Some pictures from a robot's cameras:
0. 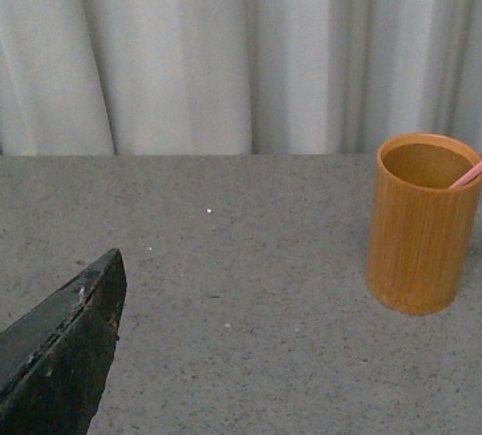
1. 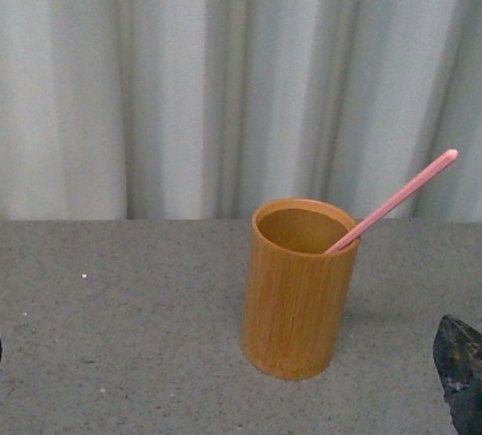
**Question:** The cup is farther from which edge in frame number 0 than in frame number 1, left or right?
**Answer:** Left.

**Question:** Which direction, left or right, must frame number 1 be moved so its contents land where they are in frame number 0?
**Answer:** Right.

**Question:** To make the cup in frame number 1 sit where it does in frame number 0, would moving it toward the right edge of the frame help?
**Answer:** Yes.

